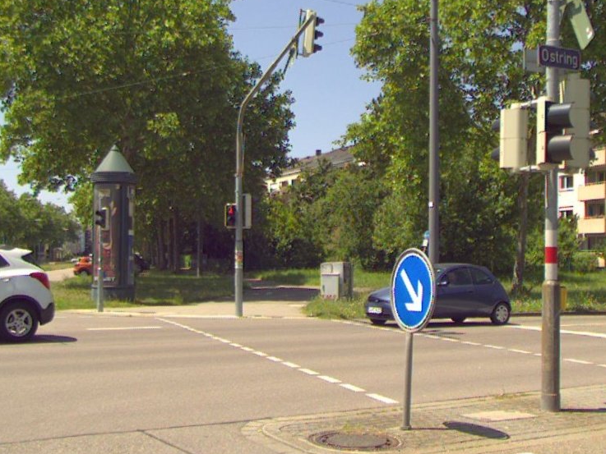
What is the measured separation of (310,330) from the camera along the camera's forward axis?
14269 mm

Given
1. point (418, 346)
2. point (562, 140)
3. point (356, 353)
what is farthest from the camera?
point (418, 346)

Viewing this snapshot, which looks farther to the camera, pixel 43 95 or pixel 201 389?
pixel 43 95

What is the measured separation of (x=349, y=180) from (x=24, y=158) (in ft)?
79.0

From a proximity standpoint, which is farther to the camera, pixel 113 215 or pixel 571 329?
pixel 113 215

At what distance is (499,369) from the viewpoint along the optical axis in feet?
31.2

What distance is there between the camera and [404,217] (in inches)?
1822

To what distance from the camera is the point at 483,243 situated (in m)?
50.5

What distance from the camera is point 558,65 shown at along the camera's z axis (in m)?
7.67

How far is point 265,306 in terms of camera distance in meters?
21.6

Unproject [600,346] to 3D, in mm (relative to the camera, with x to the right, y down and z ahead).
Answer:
(4266, 1656, 11993)

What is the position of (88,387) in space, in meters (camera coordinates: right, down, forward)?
(-2.17, 1.56, 7.97)

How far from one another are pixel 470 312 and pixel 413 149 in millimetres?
8442

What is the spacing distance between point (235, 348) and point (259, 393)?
145 inches

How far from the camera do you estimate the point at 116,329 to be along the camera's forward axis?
14104mm

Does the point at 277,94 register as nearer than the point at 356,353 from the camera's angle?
No

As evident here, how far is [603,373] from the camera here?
30.1ft

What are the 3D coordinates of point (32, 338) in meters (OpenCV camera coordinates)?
(-4.30, 1.70, 12.49)

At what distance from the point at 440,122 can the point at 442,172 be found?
2319cm

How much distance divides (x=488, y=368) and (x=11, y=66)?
26765mm

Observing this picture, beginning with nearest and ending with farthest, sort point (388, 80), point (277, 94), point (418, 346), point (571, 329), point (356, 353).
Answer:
point (356, 353) < point (418, 346) < point (571, 329) < point (388, 80) < point (277, 94)

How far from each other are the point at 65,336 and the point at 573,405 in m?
8.46

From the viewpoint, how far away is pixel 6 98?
32.6 metres
